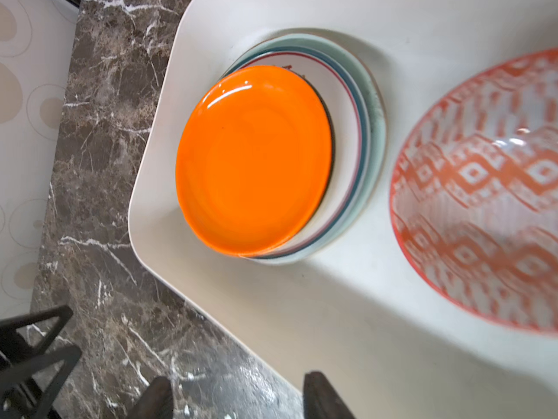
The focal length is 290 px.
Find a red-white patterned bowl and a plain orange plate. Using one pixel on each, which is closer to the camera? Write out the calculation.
Red-white patterned bowl: pixel (523, 198), depth ~ 16.5 cm
Plain orange plate: pixel (254, 147), depth ~ 25.3 cm
Depths: 16.5 < 25.3
Closer: red-white patterned bowl
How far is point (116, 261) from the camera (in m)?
0.442
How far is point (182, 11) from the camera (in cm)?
38.4
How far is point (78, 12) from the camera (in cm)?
59.1
